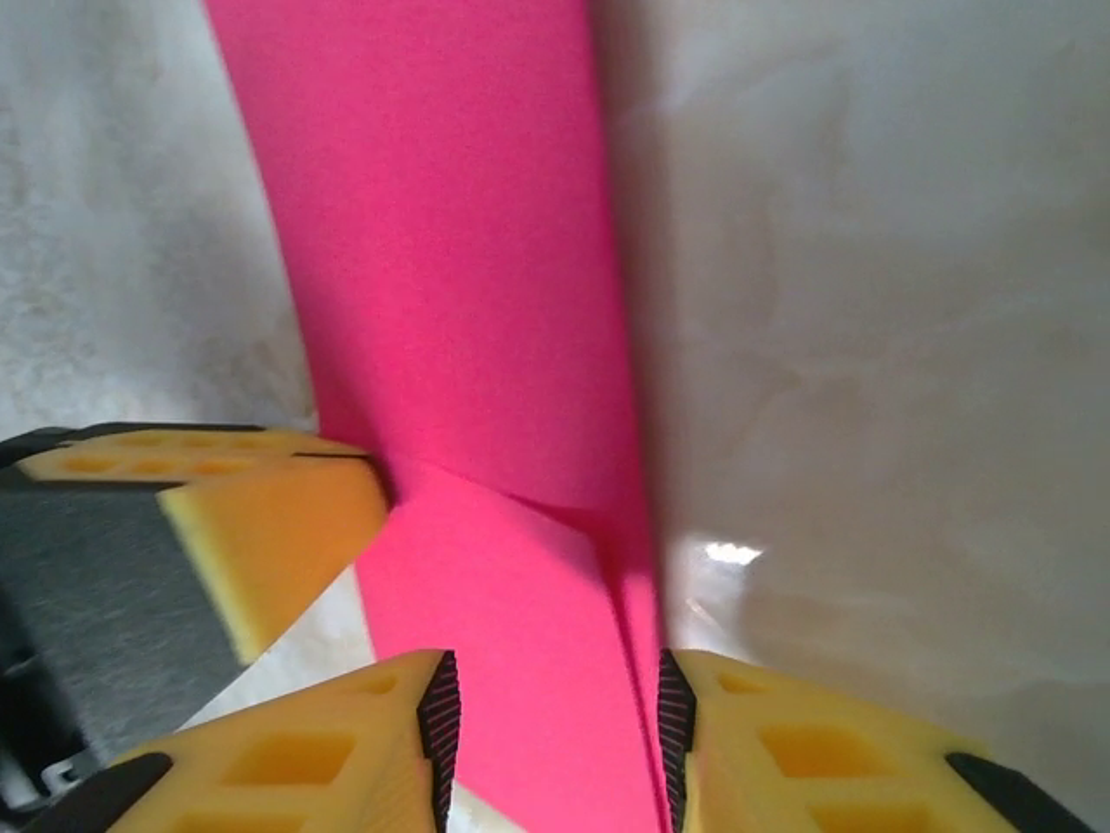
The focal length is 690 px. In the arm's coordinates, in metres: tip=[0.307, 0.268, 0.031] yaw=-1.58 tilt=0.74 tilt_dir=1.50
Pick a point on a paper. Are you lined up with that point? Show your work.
Paper: at (450, 262)
Spot straight below the gripper: (644, 611)
Offset right in the image ~ -0.040 m
Offset up in the image ~ 0.050 m
Image right, in the arm's axes = (cos(yaw), sin(yaw)) = (cos(-1.58), sin(-1.58)) = (-0.009, -1.000)
Image up, in the arm's axes = (-sin(yaw), cos(yaw)) = (1.000, -0.009)
Move = offset right * image right + offset up * image up = -0.040 * (-0.009, -1.000) + 0.050 * (1.000, -0.009) = (0.050, 0.040) m
Goal = tip + move = (0.307, 0.268) + (0.050, 0.040) = (0.357, 0.308) m
Distance to move = sqrt(0.050**2 + 0.040**2) = 0.064 m
Lined up (within 0.02 m)? 0.064 >= 0.02, so no
